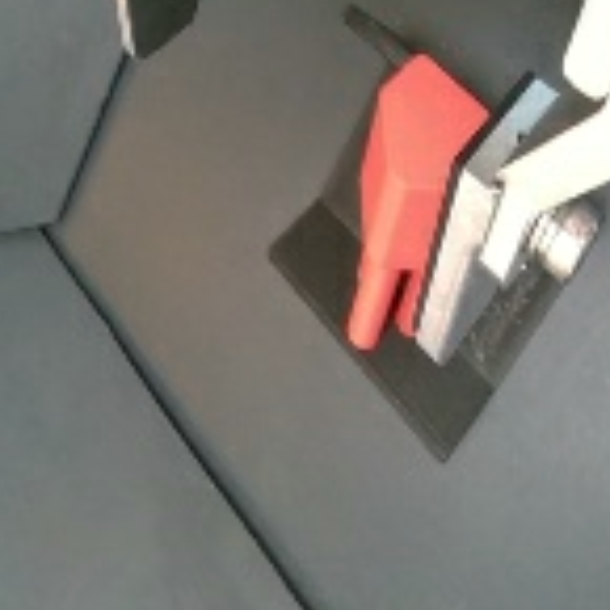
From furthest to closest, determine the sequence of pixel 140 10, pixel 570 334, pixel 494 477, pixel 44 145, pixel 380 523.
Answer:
1. pixel 44 145
2. pixel 380 523
3. pixel 494 477
4. pixel 570 334
5. pixel 140 10

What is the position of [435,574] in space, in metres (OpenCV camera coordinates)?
(0.069, 0.108, 0.359)

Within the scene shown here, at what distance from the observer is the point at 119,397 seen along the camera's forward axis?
1.391 ft

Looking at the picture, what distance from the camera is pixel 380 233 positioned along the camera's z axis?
0.27m

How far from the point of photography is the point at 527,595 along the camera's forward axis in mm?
339

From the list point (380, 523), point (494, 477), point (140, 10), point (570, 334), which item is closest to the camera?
point (140, 10)

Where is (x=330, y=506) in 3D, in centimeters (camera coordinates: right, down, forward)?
(1.4, 8.7, 38.4)

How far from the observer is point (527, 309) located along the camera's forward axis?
32.1 centimetres

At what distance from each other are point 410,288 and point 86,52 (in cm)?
24.2

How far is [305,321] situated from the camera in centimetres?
38.1

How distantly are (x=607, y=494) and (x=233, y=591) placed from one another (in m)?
0.20

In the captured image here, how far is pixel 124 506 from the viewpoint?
0.40m

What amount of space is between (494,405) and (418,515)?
6.2cm

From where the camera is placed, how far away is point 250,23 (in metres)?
0.38

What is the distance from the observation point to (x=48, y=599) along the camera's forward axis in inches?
14.79

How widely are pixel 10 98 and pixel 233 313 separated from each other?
0.18 metres

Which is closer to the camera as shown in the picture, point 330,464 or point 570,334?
point 570,334

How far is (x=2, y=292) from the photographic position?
445 mm

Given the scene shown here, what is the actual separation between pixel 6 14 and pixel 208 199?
0.15 m

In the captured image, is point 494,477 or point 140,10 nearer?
point 140,10

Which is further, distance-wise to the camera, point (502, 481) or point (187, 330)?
point (187, 330)

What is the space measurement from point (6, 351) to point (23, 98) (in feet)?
0.42

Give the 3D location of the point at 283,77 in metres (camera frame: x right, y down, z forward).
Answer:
(-0.012, -0.098, 0.375)
